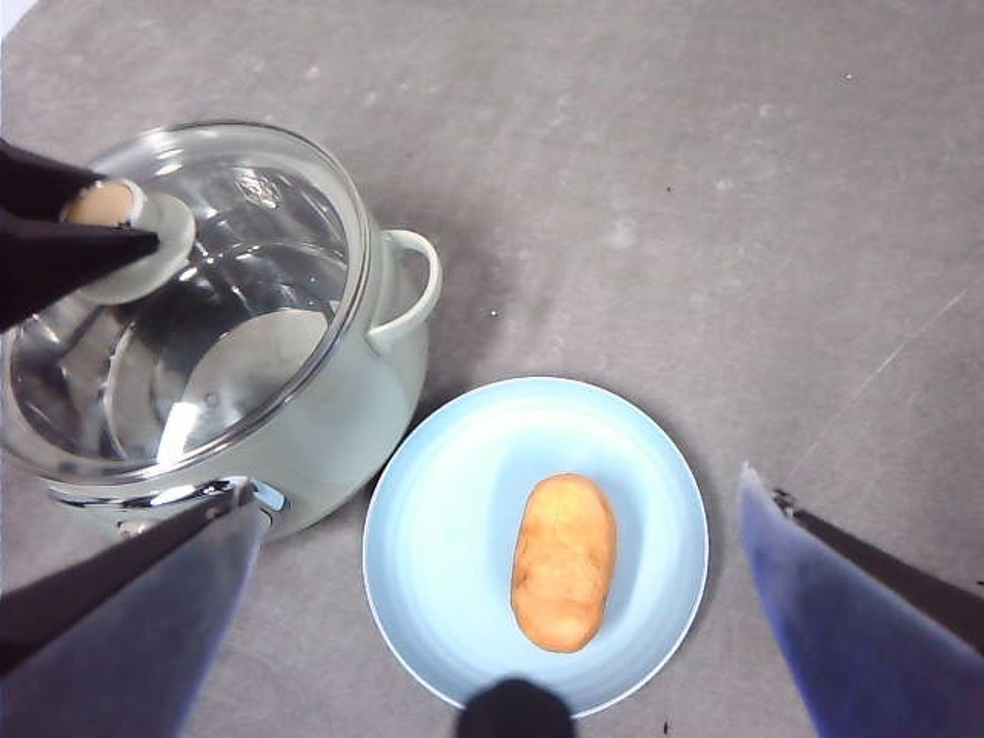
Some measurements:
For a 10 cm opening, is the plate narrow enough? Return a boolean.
false
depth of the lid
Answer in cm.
~47.7 cm
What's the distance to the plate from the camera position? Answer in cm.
~45.3 cm
